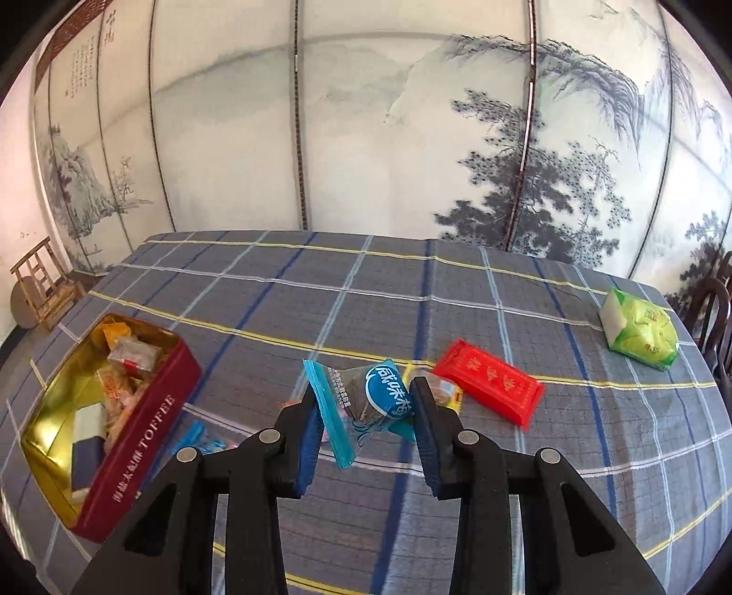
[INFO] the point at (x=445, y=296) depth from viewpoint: 364 mm
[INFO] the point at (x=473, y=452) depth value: 69 mm
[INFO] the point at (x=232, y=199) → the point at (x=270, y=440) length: 763 mm
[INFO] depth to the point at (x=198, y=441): 189 mm
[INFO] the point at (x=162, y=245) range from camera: 523 mm
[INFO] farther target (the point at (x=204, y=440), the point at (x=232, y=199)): the point at (x=232, y=199)
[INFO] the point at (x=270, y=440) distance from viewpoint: 73 mm
